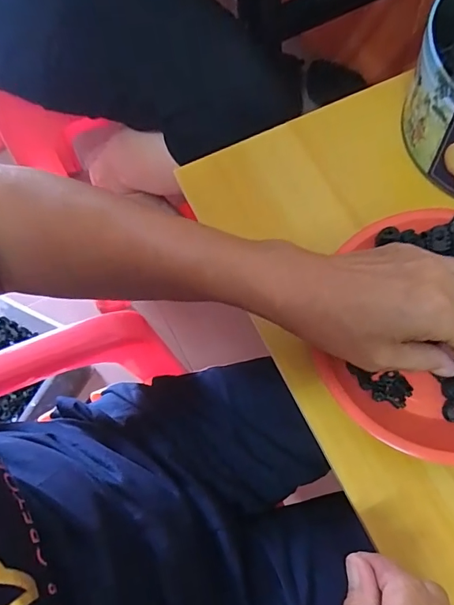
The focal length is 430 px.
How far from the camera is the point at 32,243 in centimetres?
29.8

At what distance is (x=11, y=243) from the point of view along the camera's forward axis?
299 mm

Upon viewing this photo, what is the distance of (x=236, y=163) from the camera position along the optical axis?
1.478ft

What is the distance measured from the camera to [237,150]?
1.450 ft

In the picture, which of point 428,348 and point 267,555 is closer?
point 428,348

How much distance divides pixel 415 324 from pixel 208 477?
0.255 meters

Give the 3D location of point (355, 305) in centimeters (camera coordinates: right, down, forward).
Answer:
(7.4, 0.5, 24.1)

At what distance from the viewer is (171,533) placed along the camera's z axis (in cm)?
31.5

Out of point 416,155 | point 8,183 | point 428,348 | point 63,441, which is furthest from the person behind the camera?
point 416,155

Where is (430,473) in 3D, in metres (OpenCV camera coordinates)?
(0.146, 0.123, 0.277)

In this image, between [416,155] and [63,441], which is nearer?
[63,441]

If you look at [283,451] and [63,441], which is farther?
[283,451]

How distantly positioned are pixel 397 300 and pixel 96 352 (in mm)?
286

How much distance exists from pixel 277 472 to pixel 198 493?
9.1cm

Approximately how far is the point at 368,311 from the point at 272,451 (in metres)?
0.224

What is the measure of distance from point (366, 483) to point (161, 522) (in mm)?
163

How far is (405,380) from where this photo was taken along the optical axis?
0.995 feet

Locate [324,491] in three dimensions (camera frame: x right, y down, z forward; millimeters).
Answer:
(114, 222, 457)

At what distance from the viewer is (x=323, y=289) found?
24.5cm

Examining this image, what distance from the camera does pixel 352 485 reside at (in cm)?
28.2

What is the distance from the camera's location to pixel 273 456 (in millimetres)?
410

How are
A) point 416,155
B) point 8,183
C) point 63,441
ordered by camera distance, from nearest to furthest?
point 8,183 < point 63,441 < point 416,155

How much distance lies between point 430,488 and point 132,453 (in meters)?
0.251
